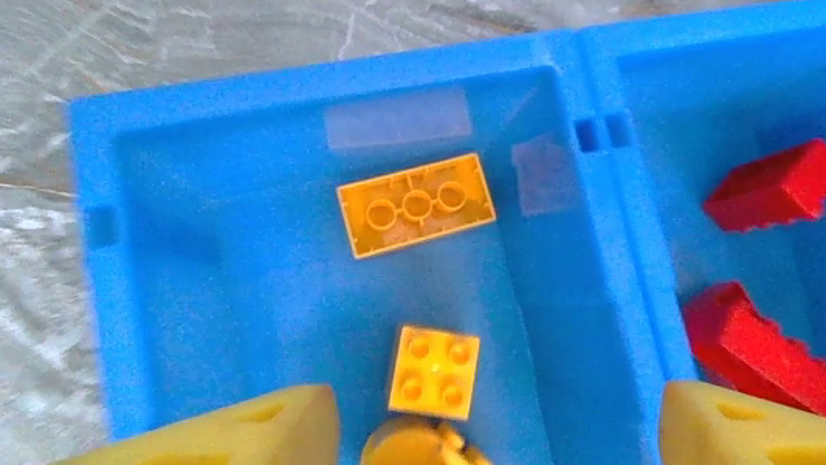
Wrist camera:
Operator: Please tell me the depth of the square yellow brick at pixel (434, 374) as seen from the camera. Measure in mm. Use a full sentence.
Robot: Seen from the camera, the square yellow brick at pixel (434, 374) lies at a depth of 240 mm.
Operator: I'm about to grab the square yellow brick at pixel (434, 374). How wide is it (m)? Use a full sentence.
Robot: A gripper closing on the square yellow brick at pixel (434, 374) needs an opening of about 0.033 m.
